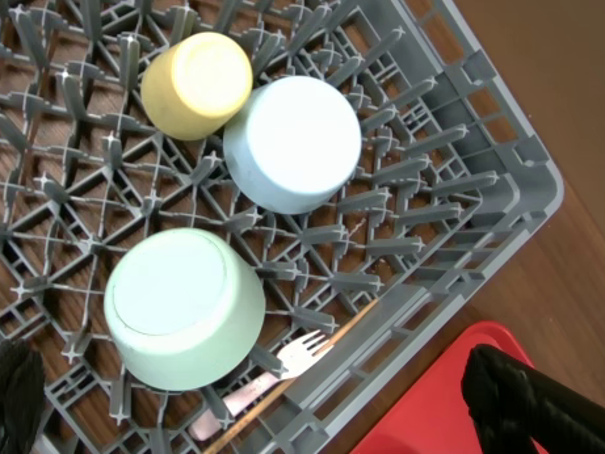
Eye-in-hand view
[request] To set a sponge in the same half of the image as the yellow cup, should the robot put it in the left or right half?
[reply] Left.
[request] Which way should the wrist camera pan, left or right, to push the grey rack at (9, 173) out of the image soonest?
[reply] Right.
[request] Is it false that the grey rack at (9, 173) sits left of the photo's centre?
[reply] No.
